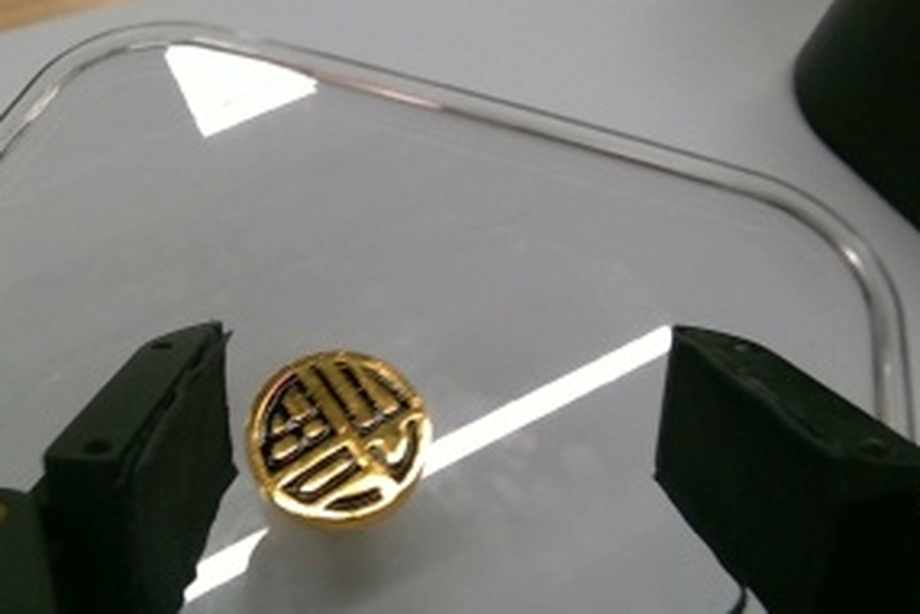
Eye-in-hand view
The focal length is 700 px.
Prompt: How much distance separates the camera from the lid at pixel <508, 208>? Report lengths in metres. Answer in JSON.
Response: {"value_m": 0.199}

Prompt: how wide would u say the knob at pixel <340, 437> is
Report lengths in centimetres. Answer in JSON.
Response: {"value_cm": 3.4}

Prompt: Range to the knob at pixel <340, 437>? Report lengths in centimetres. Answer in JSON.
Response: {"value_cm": 13.5}

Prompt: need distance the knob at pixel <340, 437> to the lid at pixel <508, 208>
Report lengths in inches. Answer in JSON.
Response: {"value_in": 3.7}

